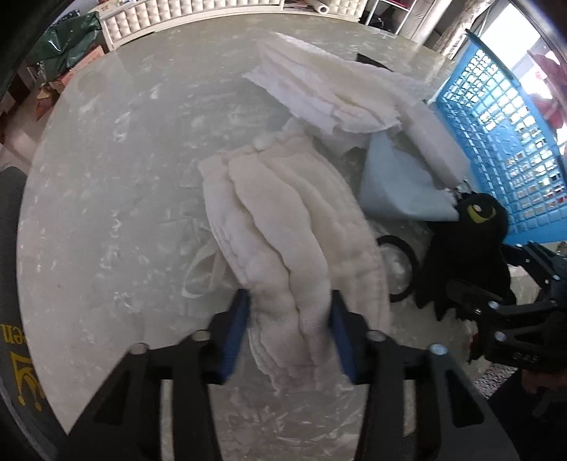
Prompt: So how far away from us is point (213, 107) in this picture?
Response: About 0.128 metres.

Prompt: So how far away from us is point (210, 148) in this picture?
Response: About 0.121 metres.

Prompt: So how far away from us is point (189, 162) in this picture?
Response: About 0.117 metres.

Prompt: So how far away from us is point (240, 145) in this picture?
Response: About 0.123 metres.

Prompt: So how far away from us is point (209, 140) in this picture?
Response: About 0.122 metres.

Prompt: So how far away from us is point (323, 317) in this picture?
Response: About 0.100 metres.

